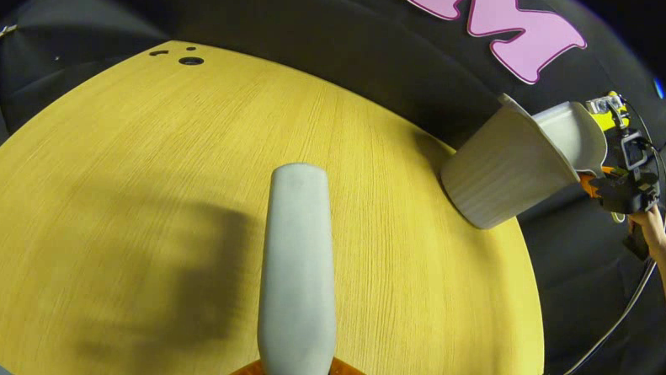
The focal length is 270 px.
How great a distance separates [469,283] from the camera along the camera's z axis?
0.370 meters

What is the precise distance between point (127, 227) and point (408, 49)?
604mm

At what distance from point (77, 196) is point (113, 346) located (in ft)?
0.580

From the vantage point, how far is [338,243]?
29.8 centimetres

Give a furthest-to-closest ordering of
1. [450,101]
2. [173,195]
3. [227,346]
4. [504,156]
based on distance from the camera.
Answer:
[450,101] → [504,156] → [173,195] → [227,346]

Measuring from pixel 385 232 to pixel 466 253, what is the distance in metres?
0.189

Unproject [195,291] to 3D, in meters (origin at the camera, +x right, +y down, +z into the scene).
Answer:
(-0.114, 0.096, 0.187)

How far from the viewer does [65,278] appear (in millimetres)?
130

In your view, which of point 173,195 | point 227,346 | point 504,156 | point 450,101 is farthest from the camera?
point 450,101

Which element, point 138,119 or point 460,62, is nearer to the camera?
point 138,119

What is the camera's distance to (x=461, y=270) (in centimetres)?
38.0

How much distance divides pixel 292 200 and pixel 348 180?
246 millimetres

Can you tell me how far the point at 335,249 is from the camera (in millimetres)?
293

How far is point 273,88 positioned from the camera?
48.5 centimetres

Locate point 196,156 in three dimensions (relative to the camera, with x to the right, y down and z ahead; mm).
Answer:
(-159, -49, 291)

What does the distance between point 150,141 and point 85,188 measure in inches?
4.22

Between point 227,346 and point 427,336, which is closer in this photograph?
point 227,346

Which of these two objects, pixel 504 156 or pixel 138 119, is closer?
pixel 138 119

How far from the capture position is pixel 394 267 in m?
0.314

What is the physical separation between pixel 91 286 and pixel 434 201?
0.509m

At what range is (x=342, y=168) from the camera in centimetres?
39.8

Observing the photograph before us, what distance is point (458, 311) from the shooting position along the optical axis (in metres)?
0.319

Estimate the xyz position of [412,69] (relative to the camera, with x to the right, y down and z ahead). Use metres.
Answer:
(0.185, -0.308, 0.539)
